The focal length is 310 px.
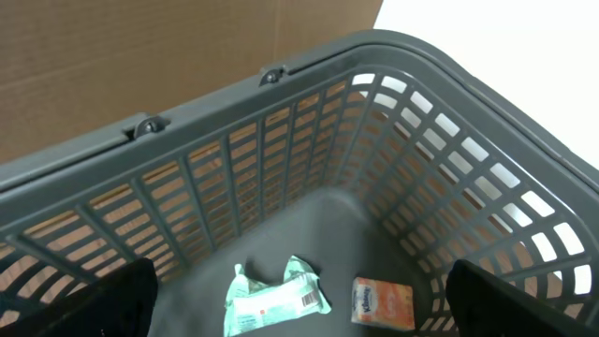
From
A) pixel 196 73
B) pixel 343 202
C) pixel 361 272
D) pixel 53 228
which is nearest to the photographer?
pixel 53 228

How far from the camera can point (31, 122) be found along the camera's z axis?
30.6 cm

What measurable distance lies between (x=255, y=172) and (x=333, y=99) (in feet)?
0.364

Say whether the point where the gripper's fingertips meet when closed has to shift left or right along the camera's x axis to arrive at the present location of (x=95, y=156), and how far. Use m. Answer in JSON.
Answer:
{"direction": "left", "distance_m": 0.126}

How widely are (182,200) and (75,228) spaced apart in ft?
0.261

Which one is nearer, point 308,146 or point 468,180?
point 468,180

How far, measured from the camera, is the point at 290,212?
44.2cm

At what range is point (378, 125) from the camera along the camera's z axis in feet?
1.181

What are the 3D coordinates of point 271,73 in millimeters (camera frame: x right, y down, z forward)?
(-23, -75, 240)

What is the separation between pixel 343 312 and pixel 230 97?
0.992 feet

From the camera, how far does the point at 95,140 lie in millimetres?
186

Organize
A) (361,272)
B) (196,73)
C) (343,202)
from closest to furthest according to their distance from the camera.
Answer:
(196,73) < (361,272) < (343,202)

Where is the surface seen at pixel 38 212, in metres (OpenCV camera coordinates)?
(-0.162, 0.027, 0.185)

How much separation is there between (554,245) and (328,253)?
0.249 metres

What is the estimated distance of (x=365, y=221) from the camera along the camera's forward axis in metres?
0.456

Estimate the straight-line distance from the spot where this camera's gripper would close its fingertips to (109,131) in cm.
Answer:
16.4

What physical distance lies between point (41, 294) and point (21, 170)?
0.373ft

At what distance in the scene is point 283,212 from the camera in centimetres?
43.7

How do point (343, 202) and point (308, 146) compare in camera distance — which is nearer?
point (308, 146)

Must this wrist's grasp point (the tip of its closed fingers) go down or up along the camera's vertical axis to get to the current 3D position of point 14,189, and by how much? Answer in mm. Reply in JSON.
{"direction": "up", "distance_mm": 22}

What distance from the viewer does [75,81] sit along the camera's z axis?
0.990ft

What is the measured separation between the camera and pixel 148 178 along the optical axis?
23.9 centimetres

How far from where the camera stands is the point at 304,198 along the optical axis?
0.452m

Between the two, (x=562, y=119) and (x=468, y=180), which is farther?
(x=562, y=119)

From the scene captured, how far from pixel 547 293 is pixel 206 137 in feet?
1.069

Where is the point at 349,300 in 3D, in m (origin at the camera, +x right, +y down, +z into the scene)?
(0.062, 0.170, 0.393)

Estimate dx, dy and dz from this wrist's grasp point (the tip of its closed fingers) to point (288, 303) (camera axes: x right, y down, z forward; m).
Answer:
(-0.014, 0.123, 0.256)
